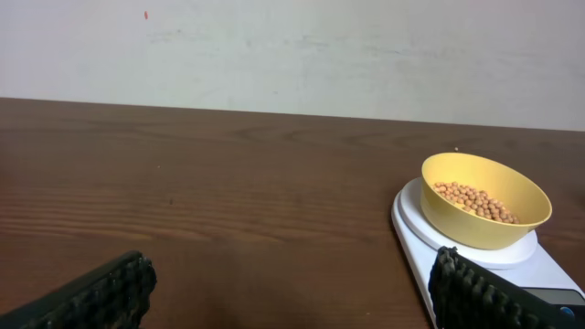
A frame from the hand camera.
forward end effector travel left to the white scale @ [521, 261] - 142 millimeters.
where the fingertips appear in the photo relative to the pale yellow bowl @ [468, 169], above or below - Below.
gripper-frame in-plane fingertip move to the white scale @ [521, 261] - Right by 218 millimeters, down by 136 millimeters.
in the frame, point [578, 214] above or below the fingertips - Above.
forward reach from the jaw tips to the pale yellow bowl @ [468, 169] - 239 millimeters.
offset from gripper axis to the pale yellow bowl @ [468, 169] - Right by 204 millimeters, down by 86 millimeters.
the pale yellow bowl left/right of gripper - Right.
